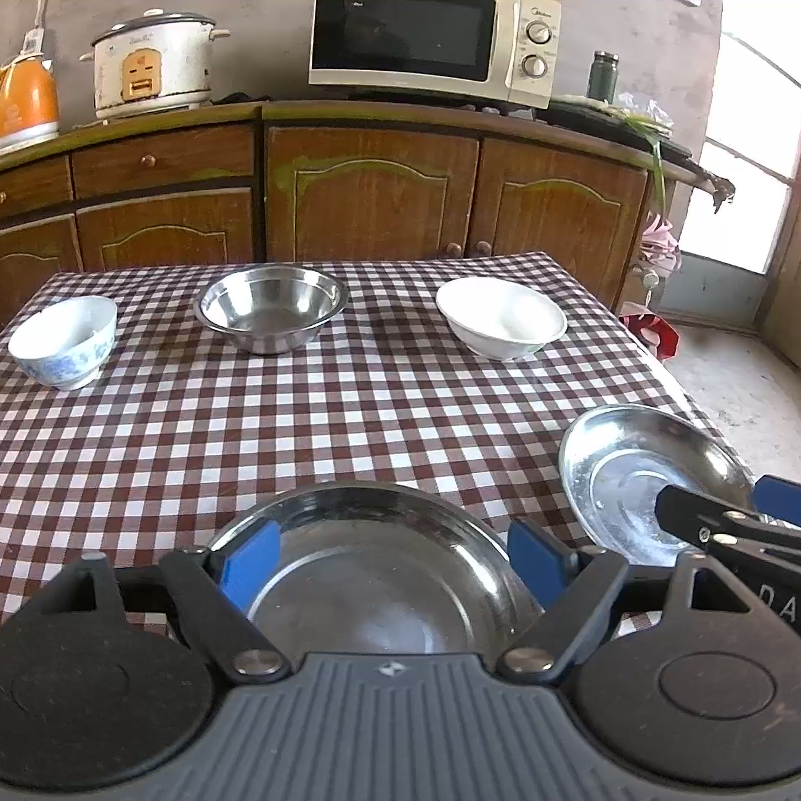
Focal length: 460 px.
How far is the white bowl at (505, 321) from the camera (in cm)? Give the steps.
Actual size ≈ 14.3 cm
Edges: (436, 300), (558, 337)
Size in the image = √((558 - 436)² + (337 - 300)²) = 127 px
Depth = focal length × actual size / size in the image = 460 × 14.3 / 127 = 51.8 cm
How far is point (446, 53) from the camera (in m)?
0.64
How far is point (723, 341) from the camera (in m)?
1.66
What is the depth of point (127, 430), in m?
0.36
